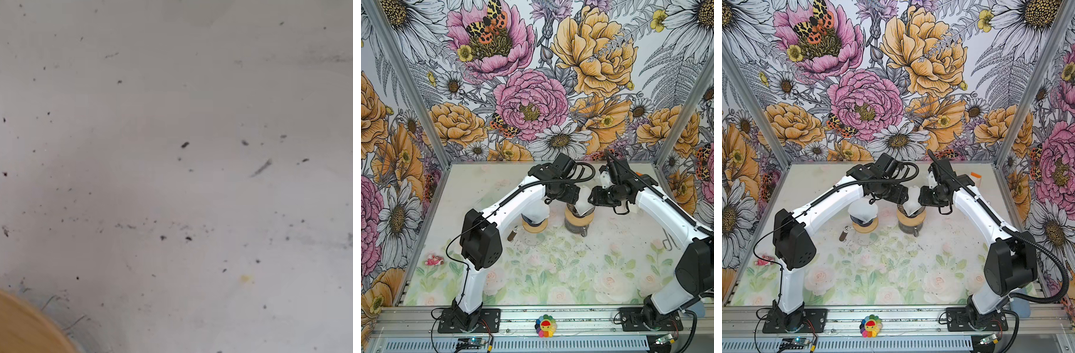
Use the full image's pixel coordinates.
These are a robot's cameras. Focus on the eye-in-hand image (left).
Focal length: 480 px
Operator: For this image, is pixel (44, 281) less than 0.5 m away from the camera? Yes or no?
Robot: yes
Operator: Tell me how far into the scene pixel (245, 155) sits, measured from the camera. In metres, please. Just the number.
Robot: 0.266
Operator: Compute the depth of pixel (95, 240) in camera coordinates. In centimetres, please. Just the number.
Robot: 25.8
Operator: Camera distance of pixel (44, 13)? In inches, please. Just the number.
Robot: 11.2
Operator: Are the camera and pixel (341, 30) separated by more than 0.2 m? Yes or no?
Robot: yes
